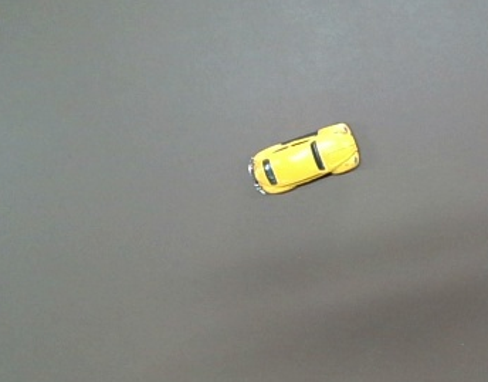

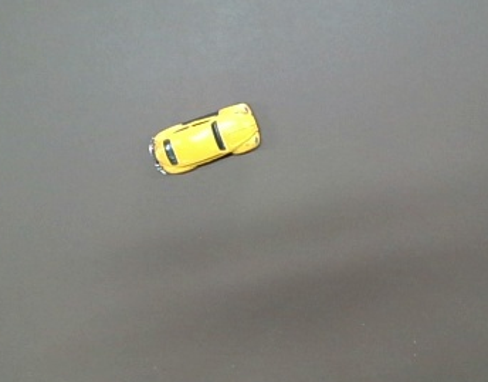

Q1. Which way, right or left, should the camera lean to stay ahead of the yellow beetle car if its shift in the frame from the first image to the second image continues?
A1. left

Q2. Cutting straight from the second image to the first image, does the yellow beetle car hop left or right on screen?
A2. right

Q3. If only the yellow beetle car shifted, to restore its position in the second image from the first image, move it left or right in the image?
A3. left

